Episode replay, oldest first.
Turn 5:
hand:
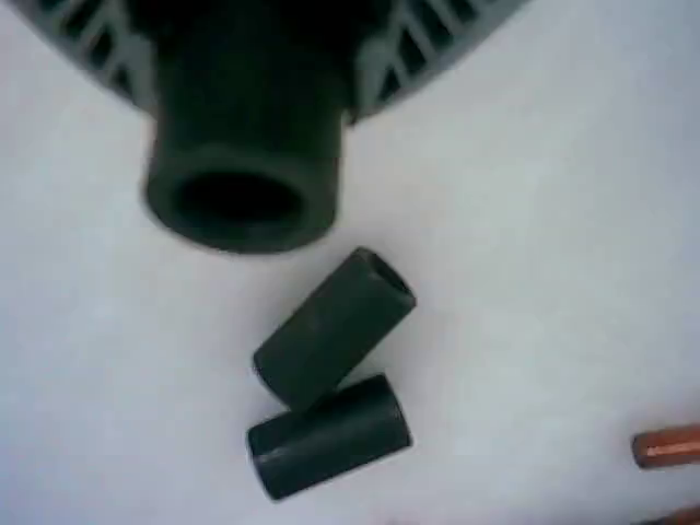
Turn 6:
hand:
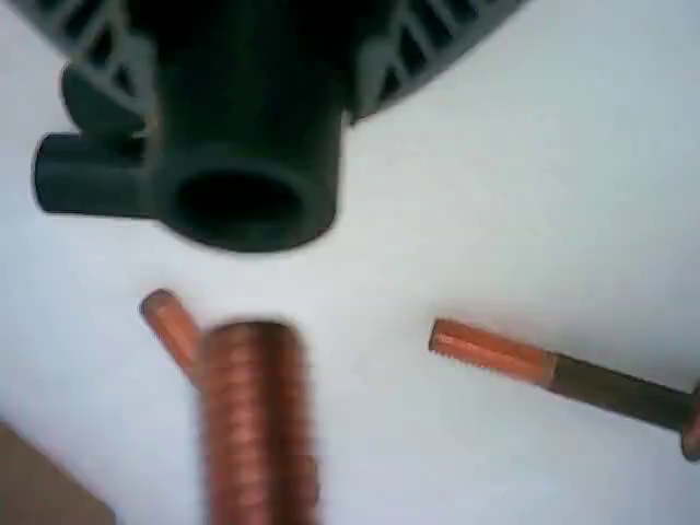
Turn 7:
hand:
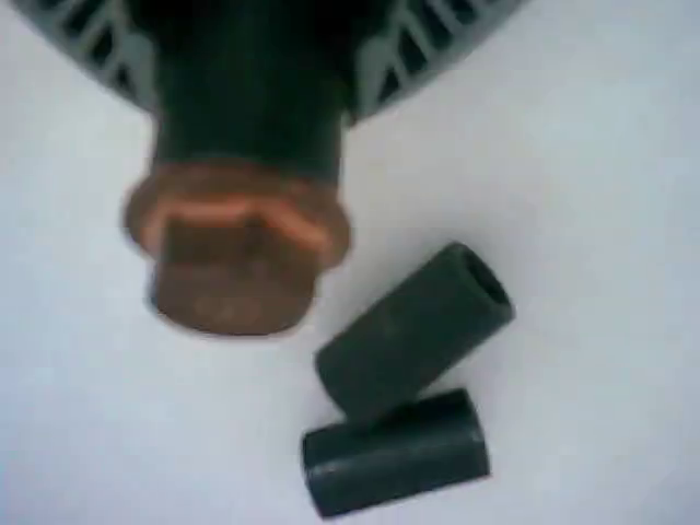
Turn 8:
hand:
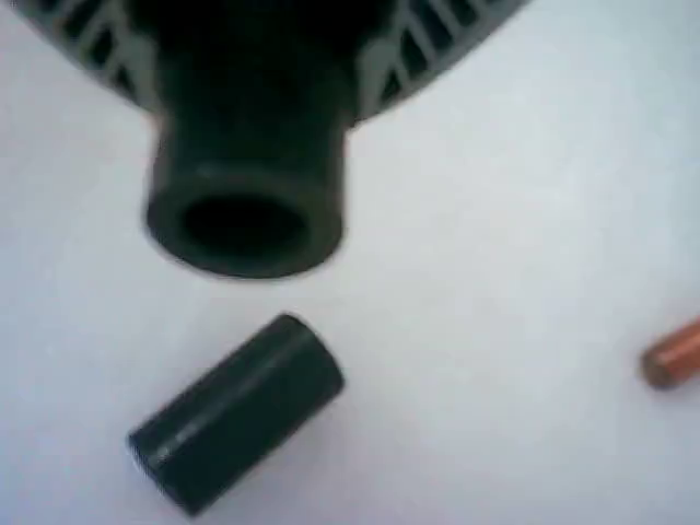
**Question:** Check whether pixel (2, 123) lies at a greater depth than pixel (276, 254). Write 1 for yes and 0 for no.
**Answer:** 1

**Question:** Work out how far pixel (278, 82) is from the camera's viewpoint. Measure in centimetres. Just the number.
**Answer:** 6.1

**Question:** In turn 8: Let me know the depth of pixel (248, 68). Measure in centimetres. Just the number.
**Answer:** 6.1

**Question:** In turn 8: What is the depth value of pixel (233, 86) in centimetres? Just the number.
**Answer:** 6.0

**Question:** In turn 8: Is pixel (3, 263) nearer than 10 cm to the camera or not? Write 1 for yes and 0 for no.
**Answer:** 0

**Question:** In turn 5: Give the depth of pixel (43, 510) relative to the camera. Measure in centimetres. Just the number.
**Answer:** 21.7

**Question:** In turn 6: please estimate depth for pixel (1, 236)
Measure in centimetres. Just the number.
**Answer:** 21.4

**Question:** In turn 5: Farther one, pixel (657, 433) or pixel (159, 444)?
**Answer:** pixel (159, 444)

